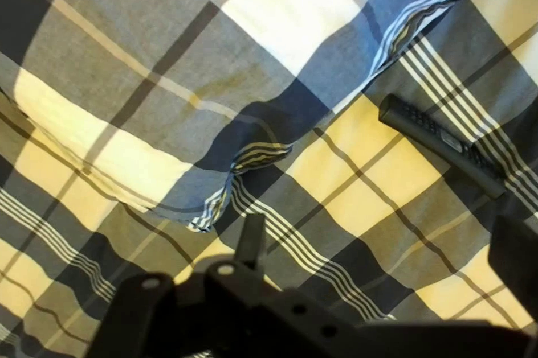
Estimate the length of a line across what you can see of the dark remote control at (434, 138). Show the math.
Physical size ≈ 18.8 cm
Edge pixels: (382, 102), (504, 187)
Size in pixels = √((504 − 382)² + (187 − 102)²) = 149 px
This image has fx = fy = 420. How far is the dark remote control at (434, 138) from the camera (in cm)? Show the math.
Distance from the camera = focal length × physical size / size in pixels = 420 × 18.8 / 149 = 53.0 cm
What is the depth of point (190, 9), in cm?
29.5
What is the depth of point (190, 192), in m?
0.442
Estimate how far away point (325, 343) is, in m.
0.081
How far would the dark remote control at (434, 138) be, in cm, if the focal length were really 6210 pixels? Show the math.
Distance from the camera = focal length × physical size / size in pixels = 6210 × 18.8 / 149 = 783.5 cm
